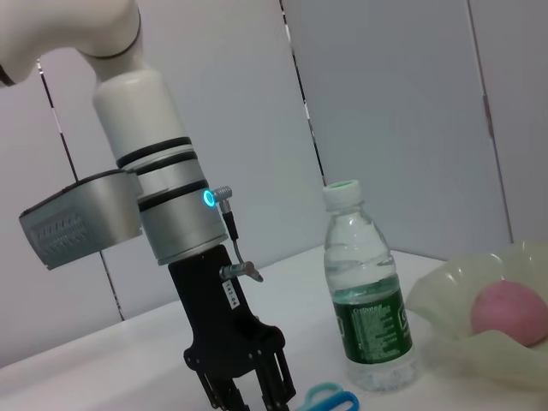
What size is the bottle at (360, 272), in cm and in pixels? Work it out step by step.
Real size ~ 17.8 cm
Endpoints: (340, 182), (388, 390)
Size in pixels = sqrt((388 - 340)**2 + (390 - 182)**2) = 213 px
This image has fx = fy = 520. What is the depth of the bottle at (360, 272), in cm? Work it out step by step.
Distance from the camera = focal length * real size / size in pixels = 520 * 17.8 / 213 = 43.5 cm
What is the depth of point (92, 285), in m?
0.811
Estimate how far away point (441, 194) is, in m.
0.678
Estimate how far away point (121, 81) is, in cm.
35.1
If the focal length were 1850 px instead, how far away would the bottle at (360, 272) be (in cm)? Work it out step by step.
Distance from the camera = focal length * real size / size in pixels = 1850 * 17.8 / 213 = 154.6 cm
